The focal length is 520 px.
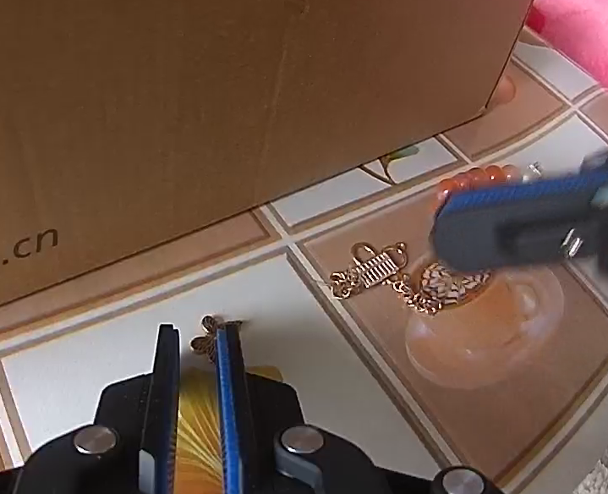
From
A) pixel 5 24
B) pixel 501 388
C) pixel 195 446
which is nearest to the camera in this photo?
pixel 5 24

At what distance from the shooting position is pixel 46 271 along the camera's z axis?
12.6cm

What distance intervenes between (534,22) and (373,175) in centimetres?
24.3

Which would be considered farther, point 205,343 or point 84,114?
point 205,343

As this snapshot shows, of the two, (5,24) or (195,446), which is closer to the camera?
(5,24)

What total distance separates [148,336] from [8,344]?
38mm

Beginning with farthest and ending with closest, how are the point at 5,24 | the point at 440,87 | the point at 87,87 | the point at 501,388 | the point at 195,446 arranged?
the point at 440,87, the point at 501,388, the point at 195,446, the point at 87,87, the point at 5,24

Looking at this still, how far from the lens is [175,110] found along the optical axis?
0.115m

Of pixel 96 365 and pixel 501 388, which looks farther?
pixel 501 388

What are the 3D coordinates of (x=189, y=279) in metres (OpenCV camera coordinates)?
(-0.033, 0.010, 0.147)

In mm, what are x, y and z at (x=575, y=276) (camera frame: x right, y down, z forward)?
(107, 13, 183)

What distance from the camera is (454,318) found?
0.518ft

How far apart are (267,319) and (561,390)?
0.320 feet

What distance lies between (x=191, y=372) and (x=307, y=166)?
3.06 inches

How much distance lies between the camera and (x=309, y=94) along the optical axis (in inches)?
5.60

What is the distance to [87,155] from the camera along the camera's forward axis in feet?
0.352

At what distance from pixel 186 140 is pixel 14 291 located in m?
0.062

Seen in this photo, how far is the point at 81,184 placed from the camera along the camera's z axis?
0.370 feet

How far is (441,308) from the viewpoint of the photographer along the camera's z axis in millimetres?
160

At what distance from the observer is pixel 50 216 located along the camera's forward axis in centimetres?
11.3

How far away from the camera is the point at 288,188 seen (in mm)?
173

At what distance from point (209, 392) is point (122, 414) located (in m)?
0.041

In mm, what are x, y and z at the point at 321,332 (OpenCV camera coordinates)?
(5, 24, 145)
